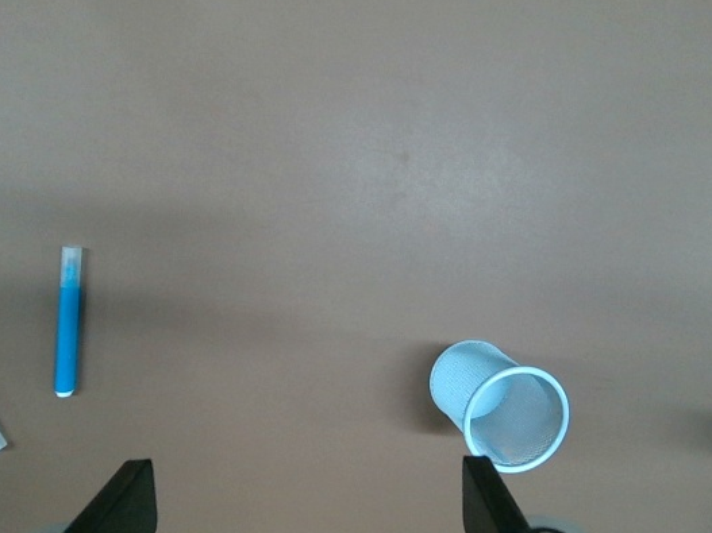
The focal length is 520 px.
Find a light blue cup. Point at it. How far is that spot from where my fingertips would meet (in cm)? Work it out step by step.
Where the fingertips would meet: pixel (309, 466), depth ≈ 16.4 cm
Light blue cup: pixel (503, 402), depth ≈ 51.2 cm
Forward = object depth - fingertip depth = 51.2 - 16.4 = 34.8 cm
Right of the fingertips ≈ 16.7 cm
Down from the fingertips ≈ 6.5 cm
Straight-line distance = sqrt(forward^2 + right^2 + down^2) = sqrt(34.8^2 + 16.7^2 + 6.5^2) = 39.1 cm
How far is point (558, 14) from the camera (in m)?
0.466
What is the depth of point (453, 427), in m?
0.517
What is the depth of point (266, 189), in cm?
45.8
